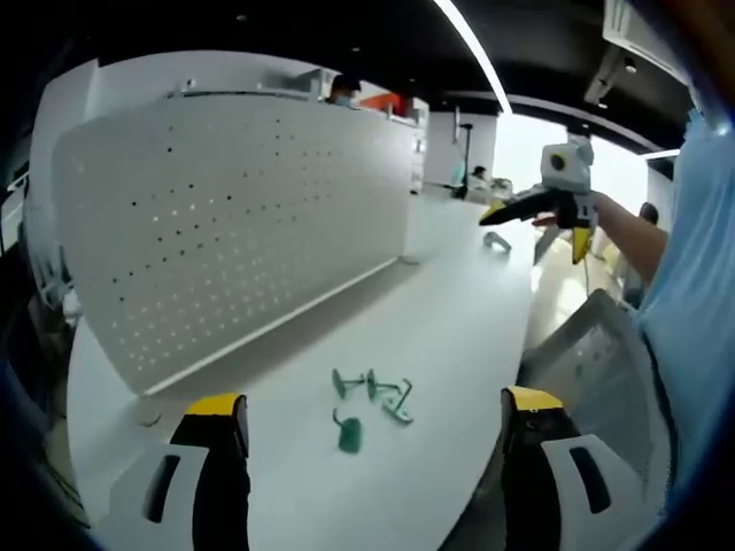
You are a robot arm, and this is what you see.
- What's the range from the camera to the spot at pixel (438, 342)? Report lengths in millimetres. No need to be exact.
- 383mm
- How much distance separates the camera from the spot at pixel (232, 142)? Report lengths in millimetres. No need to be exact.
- 237mm
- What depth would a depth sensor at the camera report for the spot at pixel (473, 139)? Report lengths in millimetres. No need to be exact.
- 4433mm
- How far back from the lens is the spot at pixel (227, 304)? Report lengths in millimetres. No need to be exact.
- 313mm
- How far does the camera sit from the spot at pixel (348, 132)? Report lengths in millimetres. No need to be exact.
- 384mm
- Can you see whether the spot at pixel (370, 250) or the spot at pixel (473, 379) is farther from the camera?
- The spot at pixel (370, 250)
